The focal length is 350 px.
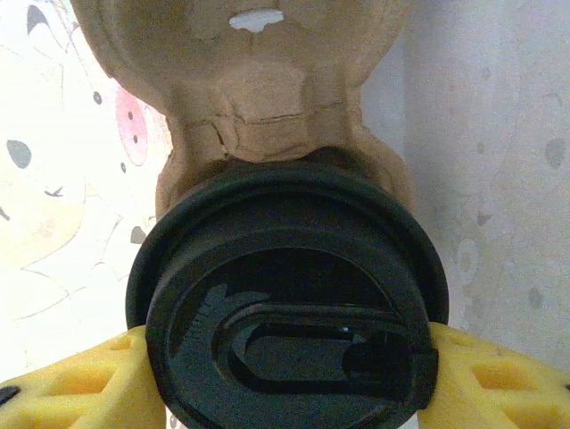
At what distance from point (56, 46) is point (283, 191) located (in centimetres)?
8.2

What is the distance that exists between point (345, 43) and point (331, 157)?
0.126 feet

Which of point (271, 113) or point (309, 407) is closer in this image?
point (309, 407)

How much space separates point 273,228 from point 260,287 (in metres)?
0.014

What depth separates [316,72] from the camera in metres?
0.115

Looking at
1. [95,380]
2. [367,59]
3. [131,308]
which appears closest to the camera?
[95,380]

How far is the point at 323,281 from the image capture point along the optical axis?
0.076 metres

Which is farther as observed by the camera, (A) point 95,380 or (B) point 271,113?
(B) point 271,113

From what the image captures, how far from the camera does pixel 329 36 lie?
0.383 feet

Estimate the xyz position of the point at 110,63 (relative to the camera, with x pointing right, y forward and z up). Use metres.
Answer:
(-0.056, 0.110, 0.048)

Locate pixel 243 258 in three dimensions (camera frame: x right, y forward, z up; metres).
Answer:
(-0.009, 0.074, -0.009)

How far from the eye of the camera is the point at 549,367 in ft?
0.223

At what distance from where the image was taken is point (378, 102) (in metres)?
0.142

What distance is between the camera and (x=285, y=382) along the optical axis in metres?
0.083

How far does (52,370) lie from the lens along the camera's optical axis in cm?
7.1

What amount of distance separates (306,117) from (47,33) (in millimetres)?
80

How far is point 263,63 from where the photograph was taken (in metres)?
0.112

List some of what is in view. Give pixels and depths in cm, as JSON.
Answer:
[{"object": "takeout coffee", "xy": [285, 305], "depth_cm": 7.6}, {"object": "pulp tray", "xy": [268, 89], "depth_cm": 11.2}]
